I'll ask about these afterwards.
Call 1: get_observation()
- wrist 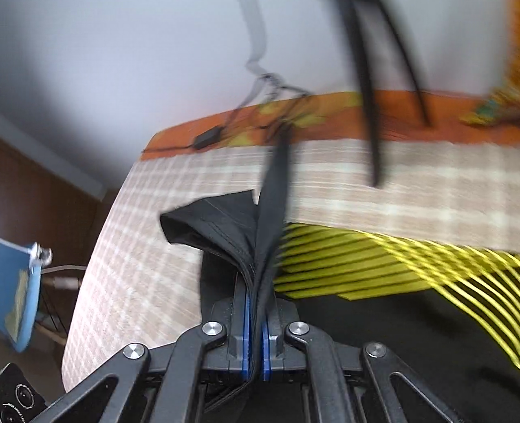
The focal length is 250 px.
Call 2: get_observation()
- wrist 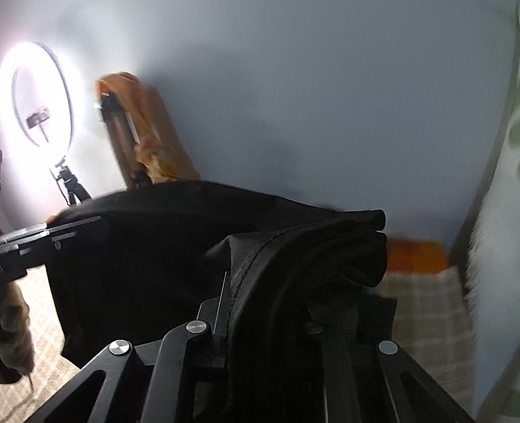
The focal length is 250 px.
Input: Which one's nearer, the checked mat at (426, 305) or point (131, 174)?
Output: The checked mat at (426, 305).
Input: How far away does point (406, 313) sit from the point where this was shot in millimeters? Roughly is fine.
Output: Approx. 274 millimeters.
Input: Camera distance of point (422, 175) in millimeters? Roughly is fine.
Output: Approx. 295 millimeters.
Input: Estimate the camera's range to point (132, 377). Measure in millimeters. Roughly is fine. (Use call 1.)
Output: Approx. 50 millimeters.
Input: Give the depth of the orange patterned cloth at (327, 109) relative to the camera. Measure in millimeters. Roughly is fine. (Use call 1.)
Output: Approx. 266 millimeters.
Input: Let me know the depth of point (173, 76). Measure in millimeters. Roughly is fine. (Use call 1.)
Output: Approx. 322 millimeters.
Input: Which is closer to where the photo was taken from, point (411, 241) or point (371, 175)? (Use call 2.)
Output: Point (371, 175).
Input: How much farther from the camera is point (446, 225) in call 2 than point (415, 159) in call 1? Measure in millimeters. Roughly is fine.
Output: 141 millimeters.
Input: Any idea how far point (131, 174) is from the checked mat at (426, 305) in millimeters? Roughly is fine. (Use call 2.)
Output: Approx. 472 millimeters.
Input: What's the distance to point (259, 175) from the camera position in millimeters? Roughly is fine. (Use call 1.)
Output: Approx. 273 millimeters.
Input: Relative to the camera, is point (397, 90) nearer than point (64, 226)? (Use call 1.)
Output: Yes.
